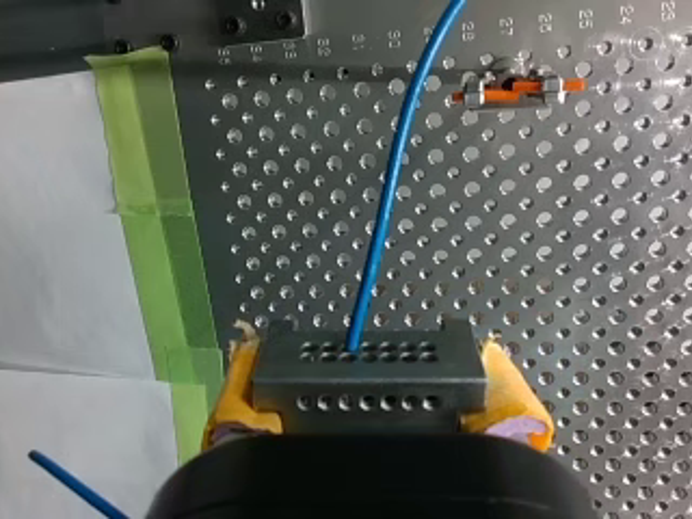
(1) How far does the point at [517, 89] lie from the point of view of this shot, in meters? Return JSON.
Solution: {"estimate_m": 0.206}
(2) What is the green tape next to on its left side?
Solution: The green tape is next to white sheets that look like paper.
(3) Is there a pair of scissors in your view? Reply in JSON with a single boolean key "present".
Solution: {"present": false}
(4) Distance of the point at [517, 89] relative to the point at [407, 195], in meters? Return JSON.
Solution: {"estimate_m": 0.183}
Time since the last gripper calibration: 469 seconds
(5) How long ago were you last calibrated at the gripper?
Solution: 469 seconds ago
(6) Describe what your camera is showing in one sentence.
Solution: A gripper with yellow-wrapped fingers holds a grey block with rows of holes and a blue cable in it, above a perforated metal surface with green tape and white sheets to the left.
